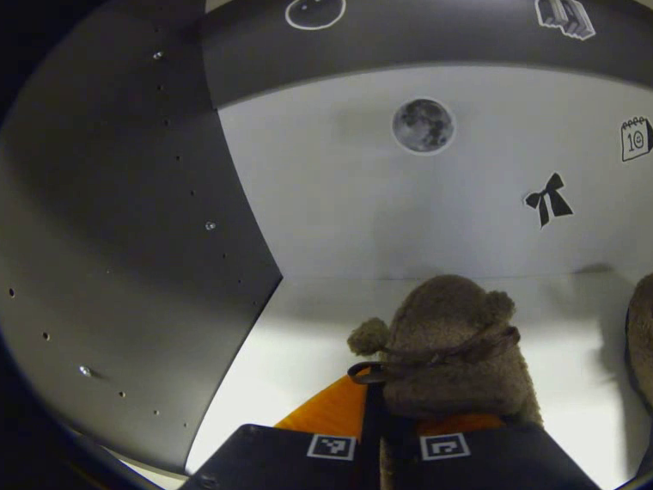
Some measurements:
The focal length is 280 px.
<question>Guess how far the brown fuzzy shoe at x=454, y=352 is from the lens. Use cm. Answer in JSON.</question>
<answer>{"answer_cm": 10.7}</answer>
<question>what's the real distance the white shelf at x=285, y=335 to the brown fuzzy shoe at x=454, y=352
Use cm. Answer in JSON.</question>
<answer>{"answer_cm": 15.3}</answer>
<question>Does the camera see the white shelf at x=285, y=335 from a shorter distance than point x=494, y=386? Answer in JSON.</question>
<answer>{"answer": false}</answer>
